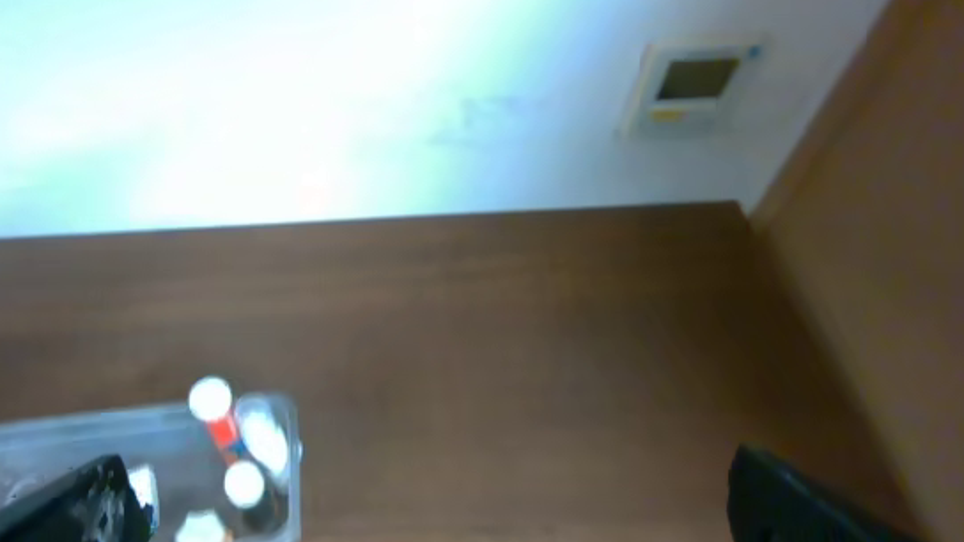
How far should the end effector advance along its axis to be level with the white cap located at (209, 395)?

13 inches

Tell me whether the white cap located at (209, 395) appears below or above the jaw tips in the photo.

Above

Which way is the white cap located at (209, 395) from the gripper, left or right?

Left

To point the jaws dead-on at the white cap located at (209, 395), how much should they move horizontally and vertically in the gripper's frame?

Left by 7 inches / down by 9 inches

